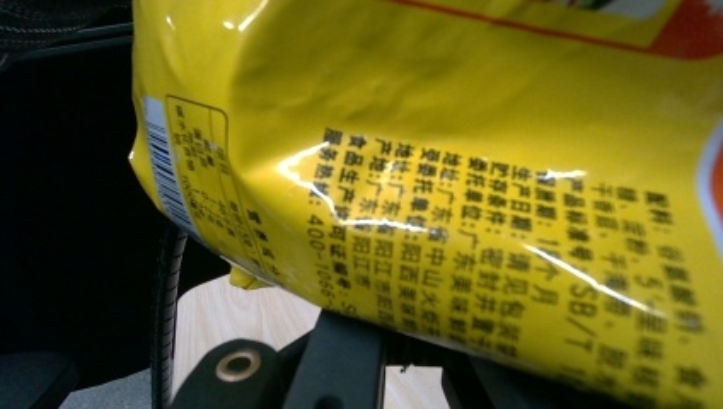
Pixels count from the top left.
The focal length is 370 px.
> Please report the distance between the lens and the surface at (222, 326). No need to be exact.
approx. 325 mm
